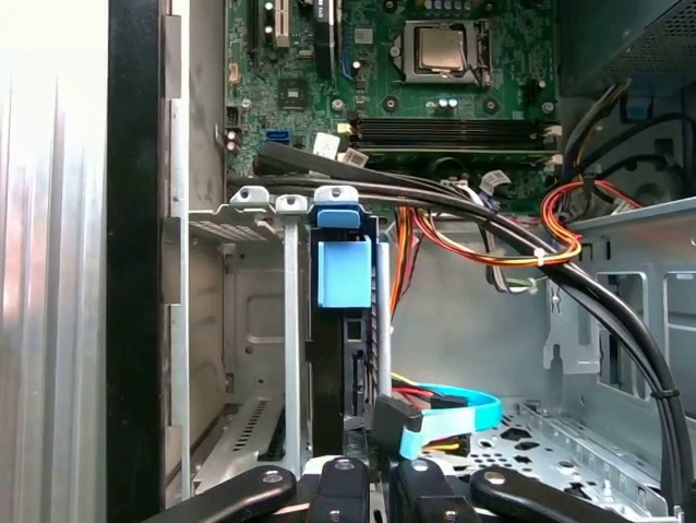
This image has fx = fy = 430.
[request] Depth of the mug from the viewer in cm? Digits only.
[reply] no mug visible
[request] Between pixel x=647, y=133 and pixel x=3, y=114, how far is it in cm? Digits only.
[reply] 49.2
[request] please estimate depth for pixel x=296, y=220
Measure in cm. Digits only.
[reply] 17.3
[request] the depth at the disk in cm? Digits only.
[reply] 17.0
